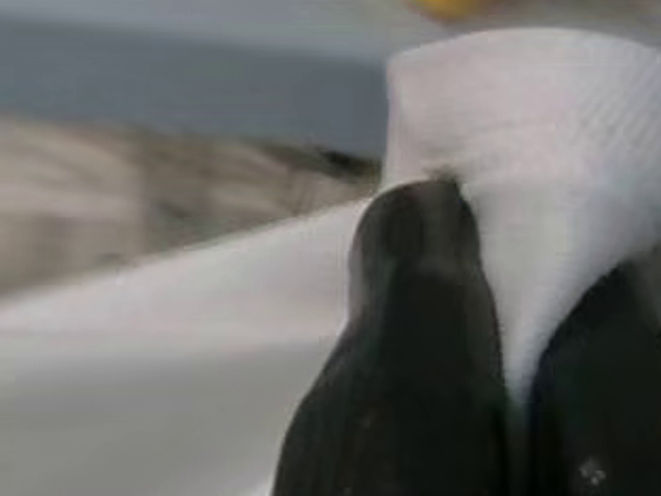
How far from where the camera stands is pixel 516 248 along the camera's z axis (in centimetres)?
7.1

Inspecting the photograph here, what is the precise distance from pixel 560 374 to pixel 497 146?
0.03 m

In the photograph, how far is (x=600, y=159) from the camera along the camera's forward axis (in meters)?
0.07

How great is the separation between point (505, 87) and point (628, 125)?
0.01m

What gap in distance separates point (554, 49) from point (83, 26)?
8.20 inches

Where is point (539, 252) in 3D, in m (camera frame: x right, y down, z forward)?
(0.017, 0.000, 0.070)

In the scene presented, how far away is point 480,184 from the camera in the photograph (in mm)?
77

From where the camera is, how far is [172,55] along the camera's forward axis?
0.883 ft

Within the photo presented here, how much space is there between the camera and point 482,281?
6.8cm

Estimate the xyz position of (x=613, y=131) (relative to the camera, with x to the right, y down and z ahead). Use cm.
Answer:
(2.6, -1.1, 7.7)

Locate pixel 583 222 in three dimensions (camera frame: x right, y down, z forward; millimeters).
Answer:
(21, -2, 71)

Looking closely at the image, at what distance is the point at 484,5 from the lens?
12.01 inches

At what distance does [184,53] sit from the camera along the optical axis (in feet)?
0.88

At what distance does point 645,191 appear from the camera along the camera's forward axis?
2.95 inches

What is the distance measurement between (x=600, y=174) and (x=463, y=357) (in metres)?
0.02

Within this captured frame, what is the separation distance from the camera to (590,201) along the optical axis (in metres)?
0.07
